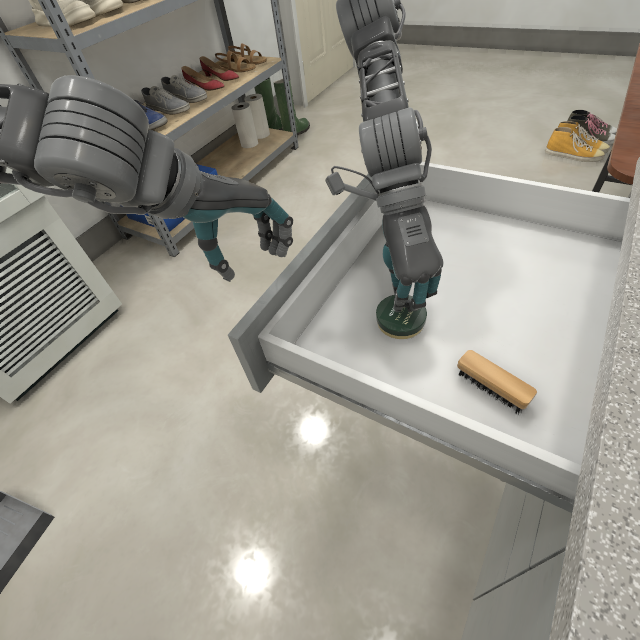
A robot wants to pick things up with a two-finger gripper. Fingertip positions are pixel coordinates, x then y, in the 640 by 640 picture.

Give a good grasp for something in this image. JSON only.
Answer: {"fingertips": [[471, 397], [505, 369]]}

